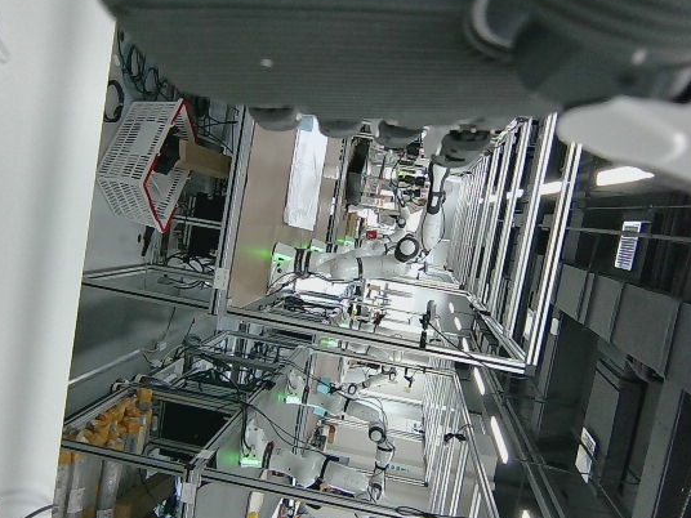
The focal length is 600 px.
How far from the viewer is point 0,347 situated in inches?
37.23

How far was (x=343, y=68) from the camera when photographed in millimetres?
103

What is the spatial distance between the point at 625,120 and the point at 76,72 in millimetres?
1047

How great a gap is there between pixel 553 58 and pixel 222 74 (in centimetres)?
5.8

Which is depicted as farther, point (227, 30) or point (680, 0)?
point (227, 30)

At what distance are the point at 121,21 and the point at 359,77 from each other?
41mm

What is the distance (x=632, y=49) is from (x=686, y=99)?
2.3 cm

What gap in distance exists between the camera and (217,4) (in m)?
0.092

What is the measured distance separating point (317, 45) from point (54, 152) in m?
1.002

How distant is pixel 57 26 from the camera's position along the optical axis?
94.0 centimetres

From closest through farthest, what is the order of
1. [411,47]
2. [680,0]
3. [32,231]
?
[680,0]
[411,47]
[32,231]

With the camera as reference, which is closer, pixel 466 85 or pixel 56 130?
pixel 466 85

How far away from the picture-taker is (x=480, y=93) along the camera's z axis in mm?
105

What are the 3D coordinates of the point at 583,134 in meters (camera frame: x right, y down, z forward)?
(0.042, -0.022, 0.106)

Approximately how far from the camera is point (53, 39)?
0.939m

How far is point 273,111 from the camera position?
14.5 cm

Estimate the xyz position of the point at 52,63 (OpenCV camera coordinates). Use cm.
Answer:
(-46.3, -30.8, 94.3)

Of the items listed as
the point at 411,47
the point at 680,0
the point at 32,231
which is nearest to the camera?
the point at 680,0

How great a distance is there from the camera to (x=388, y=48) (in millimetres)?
96

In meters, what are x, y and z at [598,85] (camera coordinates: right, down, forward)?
(0.038, -0.026, 0.090)

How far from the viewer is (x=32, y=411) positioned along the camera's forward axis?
1008 mm

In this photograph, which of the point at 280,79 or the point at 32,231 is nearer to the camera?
the point at 280,79

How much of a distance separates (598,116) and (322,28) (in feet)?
0.158
